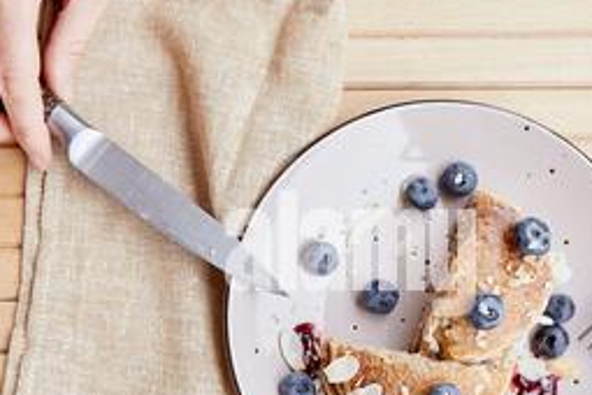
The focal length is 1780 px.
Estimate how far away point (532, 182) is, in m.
0.852
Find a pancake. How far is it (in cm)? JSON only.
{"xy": [407, 391], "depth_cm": 81.6}
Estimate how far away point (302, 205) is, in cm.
84.6
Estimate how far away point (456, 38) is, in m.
0.863
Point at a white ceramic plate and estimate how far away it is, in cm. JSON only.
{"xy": [349, 221], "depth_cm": 84.9}
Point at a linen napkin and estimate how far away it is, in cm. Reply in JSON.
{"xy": [128, 277], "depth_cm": 84.9}
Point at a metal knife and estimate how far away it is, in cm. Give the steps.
Pixel: (154, 198)
Opposite edges: (45, 105), (286, 296)
Size in the image = √((286 - 45)² + (296 - 105)²) = 308 px
Physical size ≈ 14.4 cm
Depth = focal length · physical size / size in the image = 1780 · 14.4 / 308 = 83.2 cm
